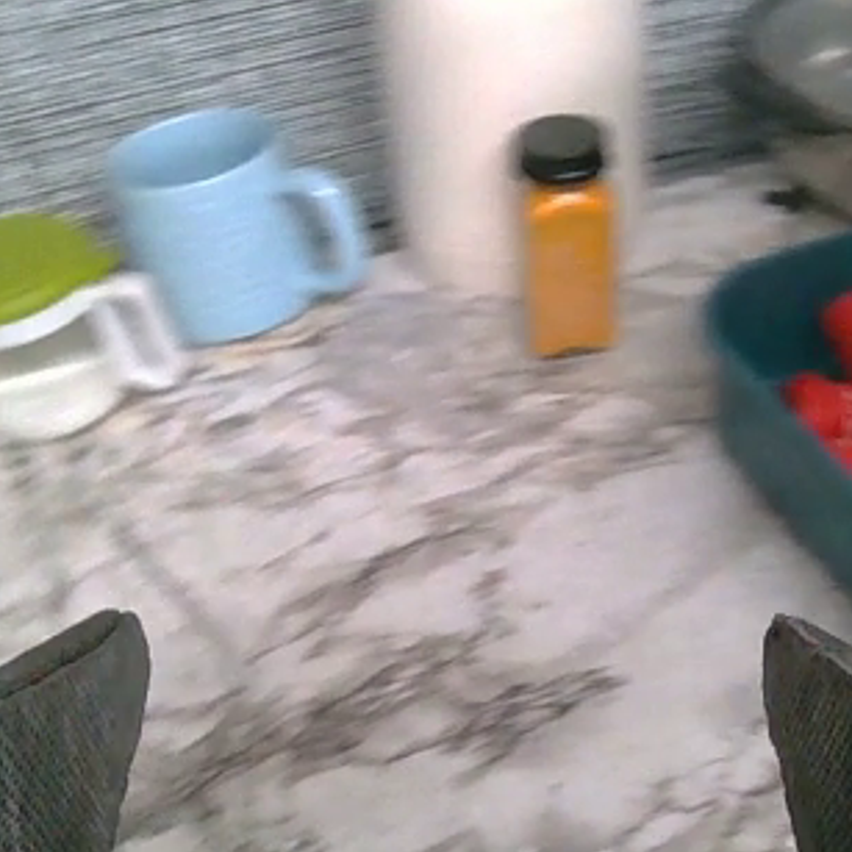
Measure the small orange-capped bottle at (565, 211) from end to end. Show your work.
Real span ~ 10.9 cm
Opposite edges: (561, 114), (571, 352)
Span in the image = sqrt((571 - 561)**2 + (352 - 114)**2) = 238 px
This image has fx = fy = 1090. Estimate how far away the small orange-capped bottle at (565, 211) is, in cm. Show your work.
Distance = focal length * real span / span in the image = 1090 * 10.9 / 238 = 49.9 cm
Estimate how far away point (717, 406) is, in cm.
45.3
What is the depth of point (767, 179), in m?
0.64
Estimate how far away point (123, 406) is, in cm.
53.5
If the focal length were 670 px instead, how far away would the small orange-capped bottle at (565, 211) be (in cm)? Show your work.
Distance = focal length * real span / span in the image = 670 * 10.9 / 238 = 30.7 cm
